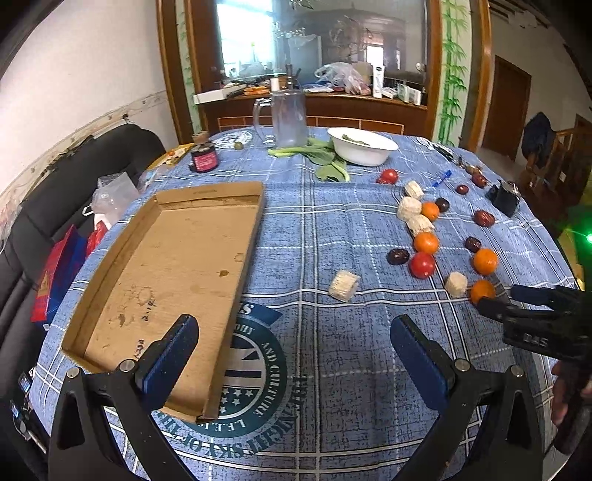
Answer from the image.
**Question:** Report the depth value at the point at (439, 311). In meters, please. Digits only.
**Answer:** 0.201

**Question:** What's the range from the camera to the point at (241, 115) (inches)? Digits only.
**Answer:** 40.3

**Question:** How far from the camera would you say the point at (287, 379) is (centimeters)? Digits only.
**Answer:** 16.7

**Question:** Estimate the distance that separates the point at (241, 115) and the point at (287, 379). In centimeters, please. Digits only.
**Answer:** 121.0

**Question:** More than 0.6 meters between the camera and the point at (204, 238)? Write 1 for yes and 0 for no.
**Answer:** 0

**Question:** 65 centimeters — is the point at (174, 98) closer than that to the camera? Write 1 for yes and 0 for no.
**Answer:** 0

